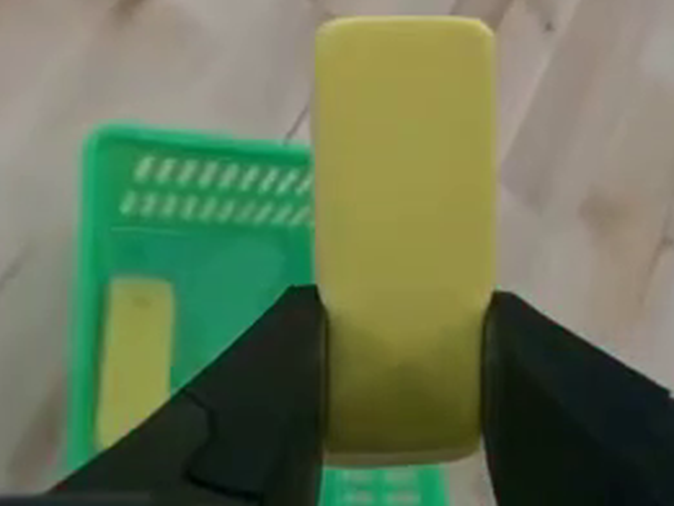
What's the distance to pixel <148, 305> from the camera position, in millimetres? roughly 283 millimetres
How far off is pixel <520, 47> from pixel <132, 153>, in millimetres? roughly 217 millimetres
Which object, pixel <479, 210> or pixel <3, 68>, has more distance to the camera? pixel <3, 68>
Distance, pixel <251, 287> to pixel <3, 68>, in millimetres? roughly 120 millimetres
What depth does the camera see pixel <132, 153> at, in millimetres? roughly 257 millimetres
What distance is pixel <546, 114> from the camera at, in millimetres? roughly 394 millimetres
